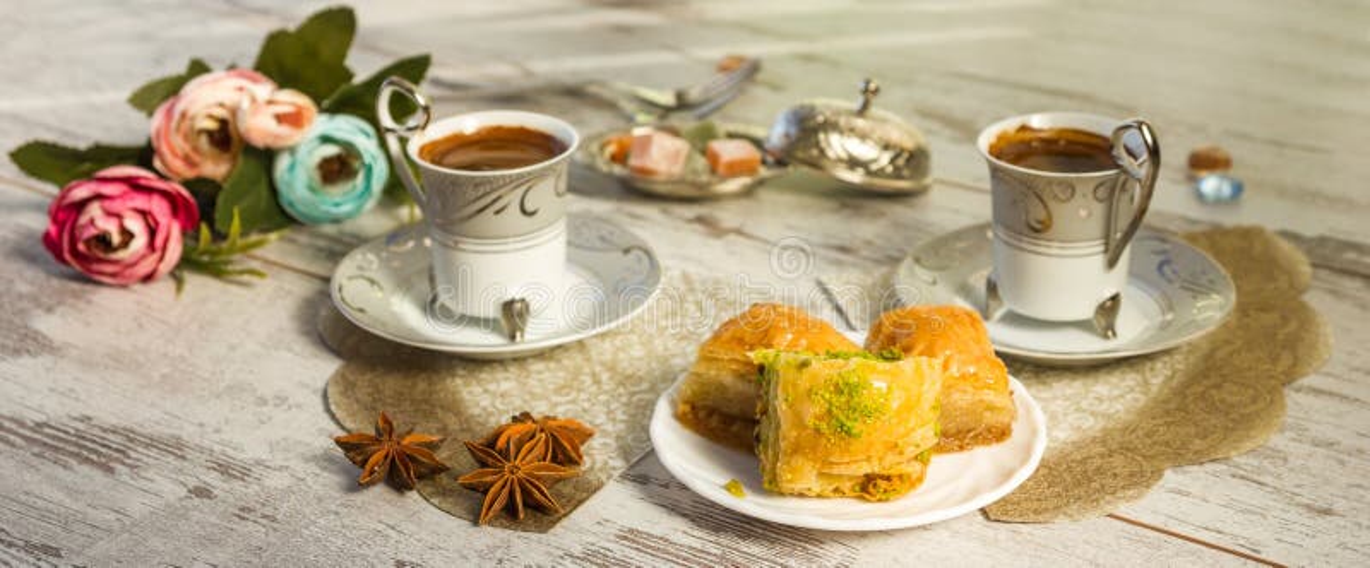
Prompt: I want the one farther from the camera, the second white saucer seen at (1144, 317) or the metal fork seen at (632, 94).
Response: the metal fork

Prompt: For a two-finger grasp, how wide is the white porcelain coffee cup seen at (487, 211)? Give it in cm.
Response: Approximately 6.4 cm.

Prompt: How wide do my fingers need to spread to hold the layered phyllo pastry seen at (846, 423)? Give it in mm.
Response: 55 mm

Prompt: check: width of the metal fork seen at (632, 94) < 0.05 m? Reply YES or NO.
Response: YES

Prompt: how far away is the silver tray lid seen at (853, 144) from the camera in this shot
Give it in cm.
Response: Roughly 86.1 cm from the viewpoint.

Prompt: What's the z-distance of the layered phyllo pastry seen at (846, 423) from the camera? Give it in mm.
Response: I'd estimate 626 mm.

